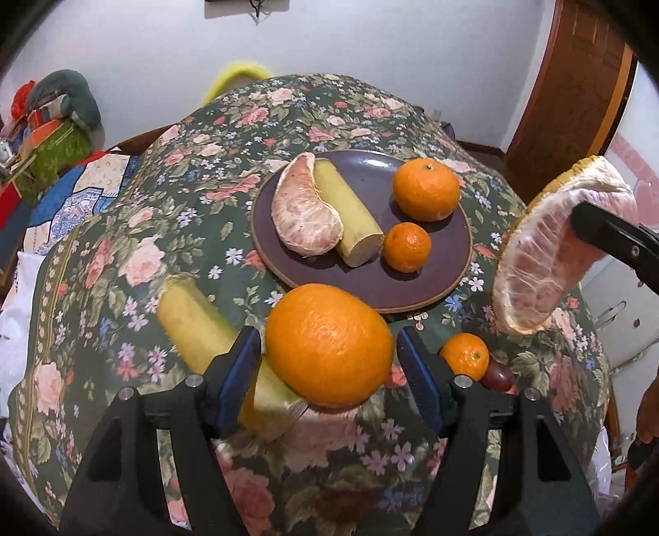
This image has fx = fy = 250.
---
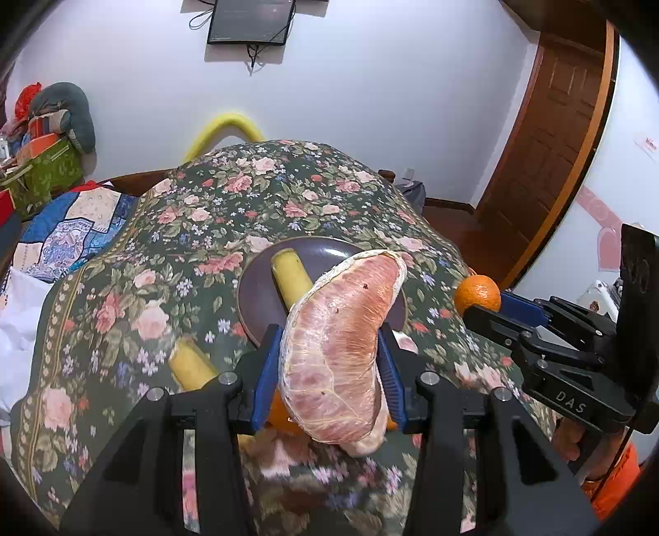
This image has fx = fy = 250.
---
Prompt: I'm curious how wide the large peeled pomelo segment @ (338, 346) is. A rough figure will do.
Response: 4 centimetres

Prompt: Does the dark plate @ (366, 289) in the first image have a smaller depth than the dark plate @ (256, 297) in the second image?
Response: Yes

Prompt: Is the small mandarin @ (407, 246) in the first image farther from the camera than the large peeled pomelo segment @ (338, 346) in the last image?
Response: Yes

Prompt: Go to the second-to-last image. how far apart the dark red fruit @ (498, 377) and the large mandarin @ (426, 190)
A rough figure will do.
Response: 16 centimetres

